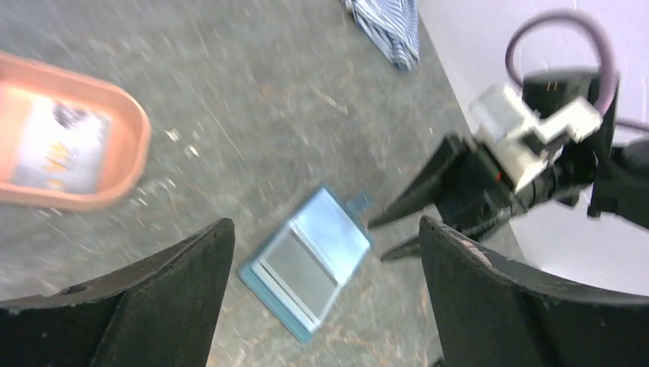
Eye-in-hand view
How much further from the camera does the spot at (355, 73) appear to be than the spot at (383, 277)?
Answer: 4.2 in
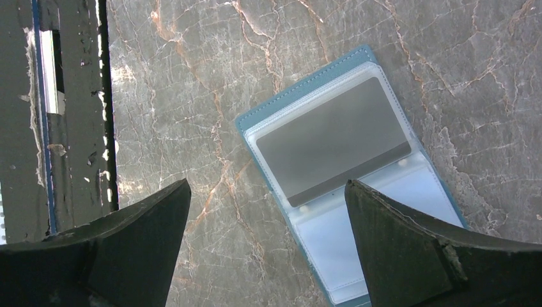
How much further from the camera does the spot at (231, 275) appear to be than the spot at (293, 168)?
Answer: 1.2 in
